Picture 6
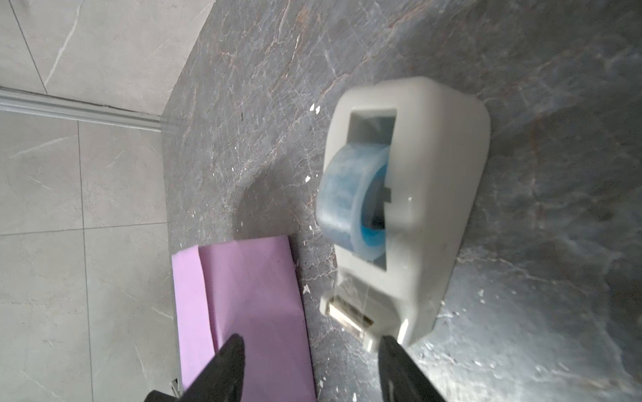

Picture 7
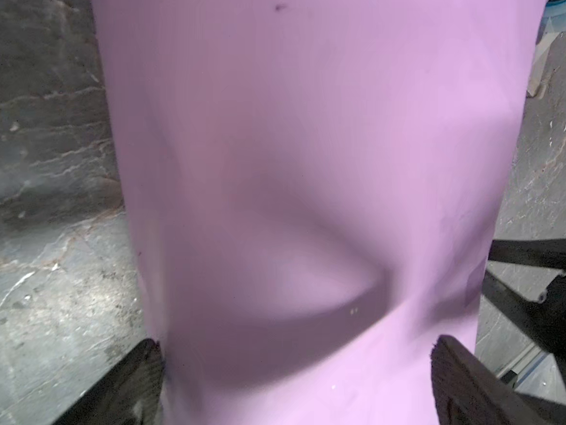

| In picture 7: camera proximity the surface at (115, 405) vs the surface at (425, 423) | surface at (115, 405) |
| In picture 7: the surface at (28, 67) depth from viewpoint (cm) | 10 |
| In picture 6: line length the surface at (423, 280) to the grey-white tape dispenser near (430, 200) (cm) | 4 |
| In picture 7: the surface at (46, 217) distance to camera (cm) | 12 |
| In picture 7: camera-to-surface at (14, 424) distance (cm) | 14 |
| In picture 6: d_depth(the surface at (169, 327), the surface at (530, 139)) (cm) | 60 |
